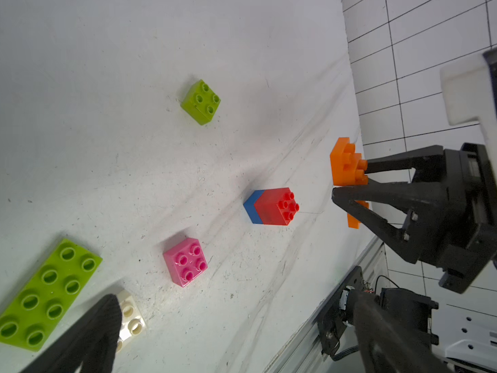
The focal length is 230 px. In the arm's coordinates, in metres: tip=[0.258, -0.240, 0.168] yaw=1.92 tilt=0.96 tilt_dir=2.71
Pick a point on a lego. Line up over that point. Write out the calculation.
Lego: at (186, 261)
Going straight down, the gripper lands at: (119, 259)
Gap right in the picture ≈ 0.053 m
Gap up in the picture ≈ -0.006 m
Picture right, in the arm's axes = (cos(yaw), sin(yaw)) = (cos(1.92), sin(1.92)) = (-0.342, 0.940)
Picture up, in the arm's axes = (-sin(yaw), cos(yaw)) = (-0.940, -0.342)
Move = gap right · picture right + gap up · picture up = 0.053 · (-0.342, 0.940) + (-0.006) · (-0.940, -0.342) = (-0.012, 0.052) m
New position = tip + move = (0.258, -0.240) + (-0.012, 0.052) = (0.246, -0.188) m
Length of the move = √((-0.012)² + 0.052²) = 0.053 m
Lined up before moving (within 0.02 m)? 0.053 ≥ 0.02, so no
